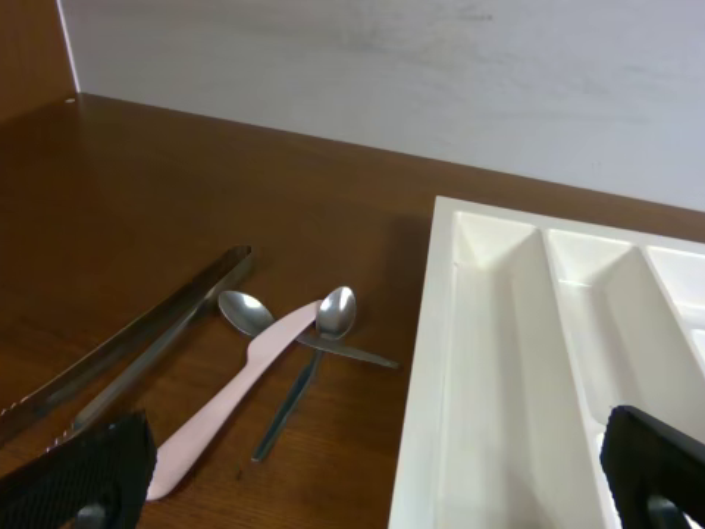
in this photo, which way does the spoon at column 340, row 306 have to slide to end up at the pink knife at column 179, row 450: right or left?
Left.
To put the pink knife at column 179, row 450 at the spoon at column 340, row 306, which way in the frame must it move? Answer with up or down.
Up.
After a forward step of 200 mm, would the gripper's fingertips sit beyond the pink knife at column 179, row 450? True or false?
True.
